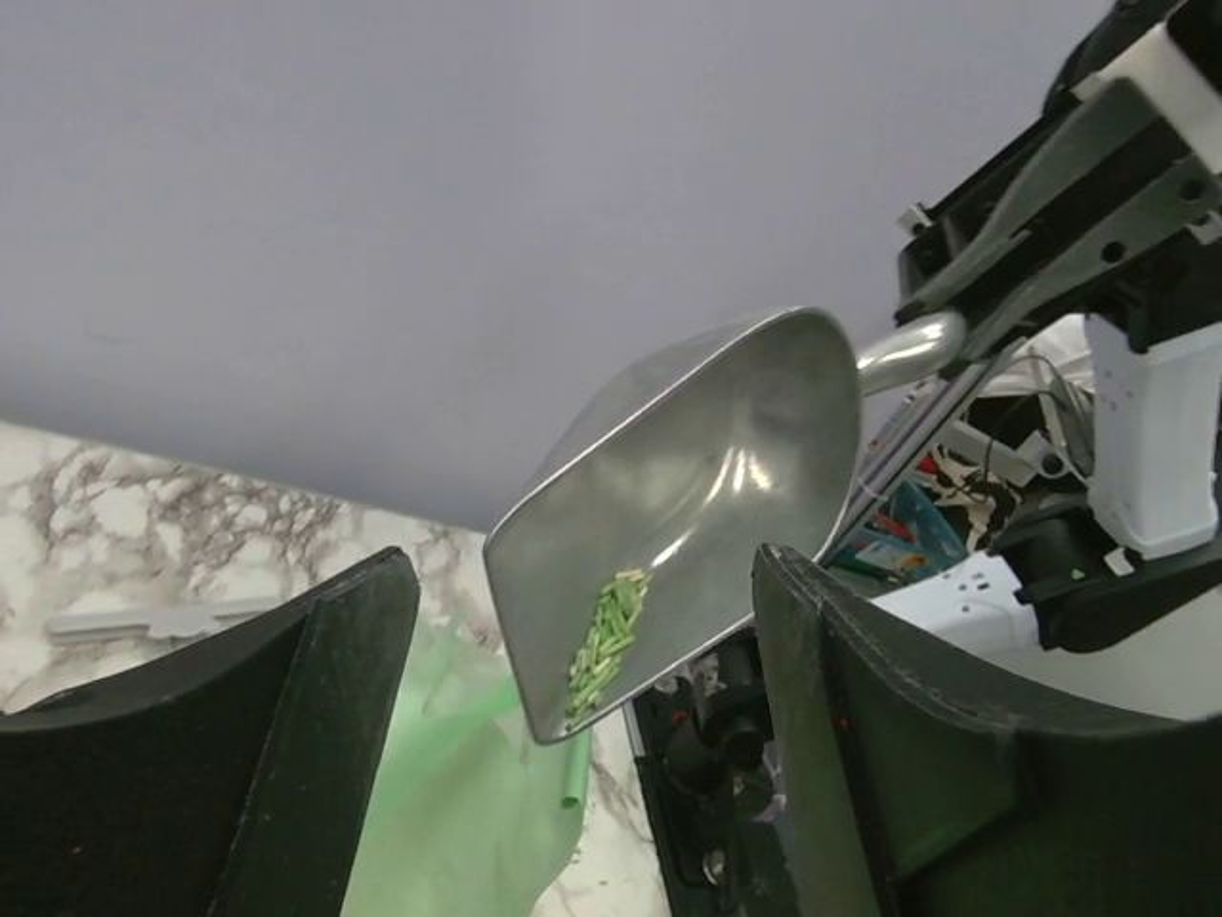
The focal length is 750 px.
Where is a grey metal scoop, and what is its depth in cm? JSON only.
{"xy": [715, 449], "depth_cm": 21.1}
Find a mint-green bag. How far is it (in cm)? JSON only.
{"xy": [478, 807], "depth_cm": 29.7}
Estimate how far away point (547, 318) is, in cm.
69.5
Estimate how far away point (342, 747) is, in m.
0.108
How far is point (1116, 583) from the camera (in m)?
0.498
